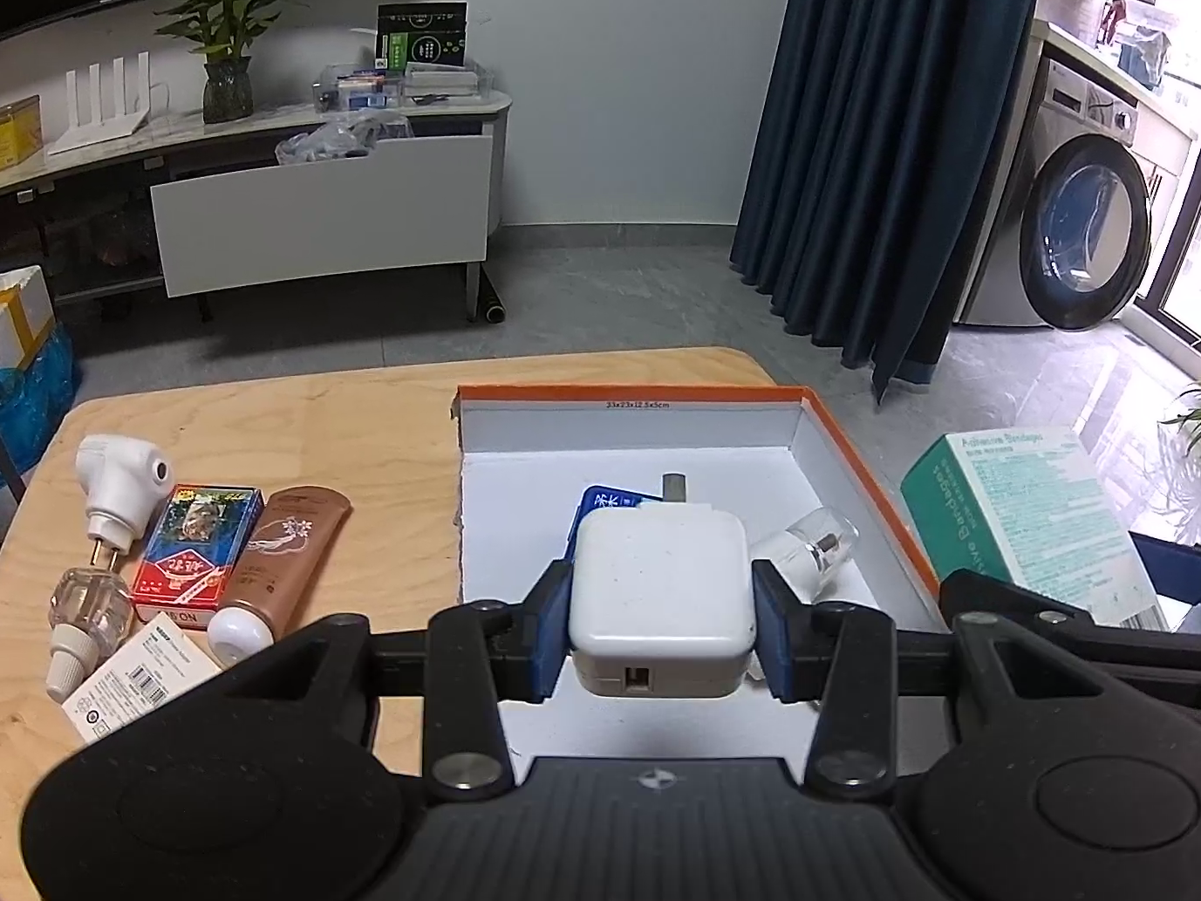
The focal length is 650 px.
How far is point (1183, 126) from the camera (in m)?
1.620
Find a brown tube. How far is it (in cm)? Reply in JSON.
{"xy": [282, 556], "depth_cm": 28.0}
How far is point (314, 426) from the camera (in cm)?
39.8
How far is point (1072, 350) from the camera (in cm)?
181.8
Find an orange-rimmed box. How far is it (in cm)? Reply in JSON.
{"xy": [866, 478], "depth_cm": 36.7}
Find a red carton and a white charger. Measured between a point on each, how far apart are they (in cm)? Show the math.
Red carton: pixel (196, 556), depth ≈ 27.1 cm
White charger: pixel (661, 600), depth ≈ 13.5 cm
Gap in the image plane ≈ 24.3 cm
Depth gap = 27.1 - 13.5 = 13.6 cm
Distance = sqrt(gap in the image plane^2 + depth gap^2) = sqrt(24.3^2 + 13.6^2) = 27.8 cm
